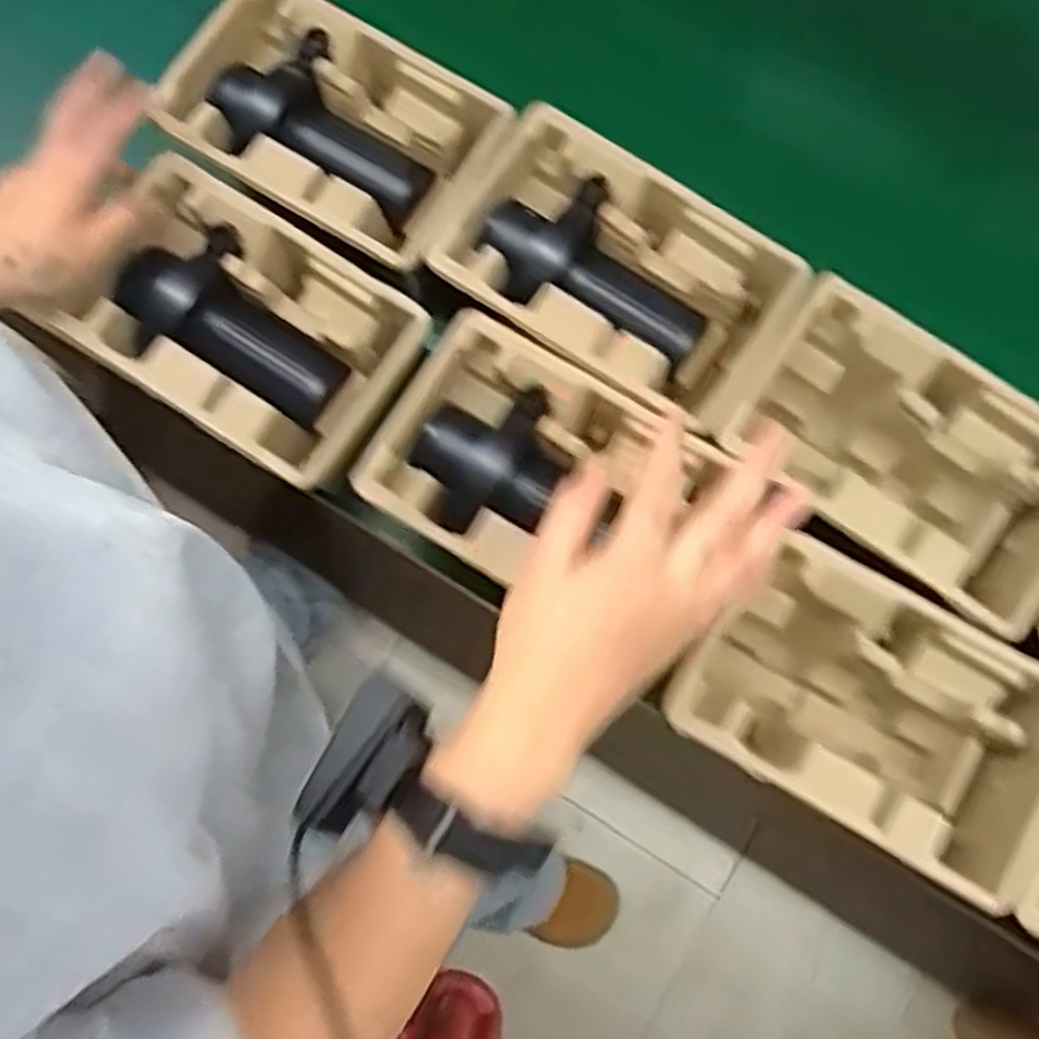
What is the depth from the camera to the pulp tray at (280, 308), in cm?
62.7
